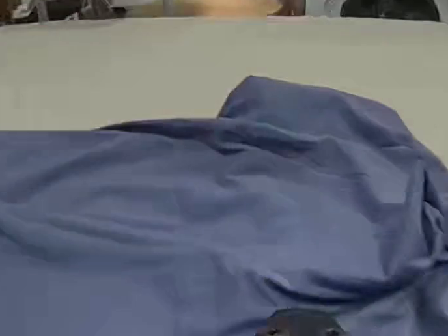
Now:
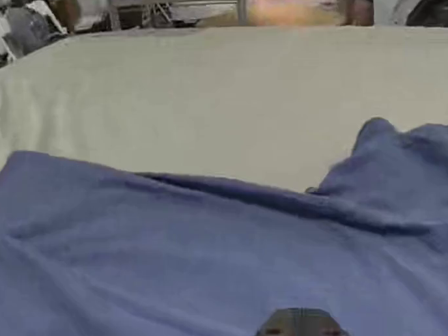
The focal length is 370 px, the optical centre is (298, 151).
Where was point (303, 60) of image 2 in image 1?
[208, 58]
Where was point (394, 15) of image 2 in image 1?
[328, 4]
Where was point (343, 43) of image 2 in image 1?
[259, 37]
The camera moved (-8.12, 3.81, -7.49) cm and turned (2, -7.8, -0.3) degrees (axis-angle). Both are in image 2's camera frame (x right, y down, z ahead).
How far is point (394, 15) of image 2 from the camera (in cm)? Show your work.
Match in image 1: (328, 4)
Lens distortion: too large to triangulate
Depth by eye ≈ 124.8 cm
